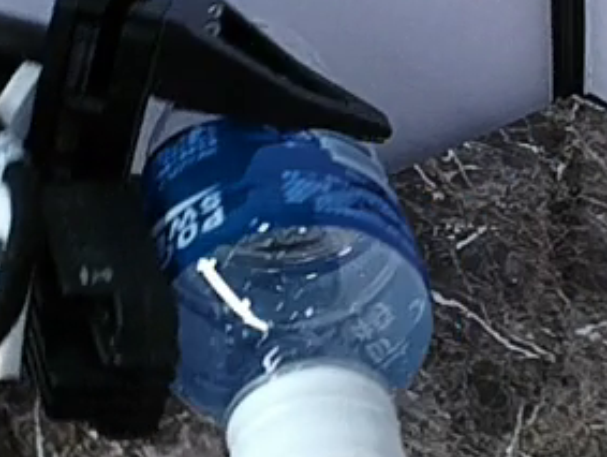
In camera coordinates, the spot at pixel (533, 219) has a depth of 66 cm.
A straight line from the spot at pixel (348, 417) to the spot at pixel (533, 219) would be 58 cm long.
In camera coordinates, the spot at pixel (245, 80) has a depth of 18 cm.
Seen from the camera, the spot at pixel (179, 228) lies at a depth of 15 cm.
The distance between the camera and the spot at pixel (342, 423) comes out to 12 cm.
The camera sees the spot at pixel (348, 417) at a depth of 12 cm.
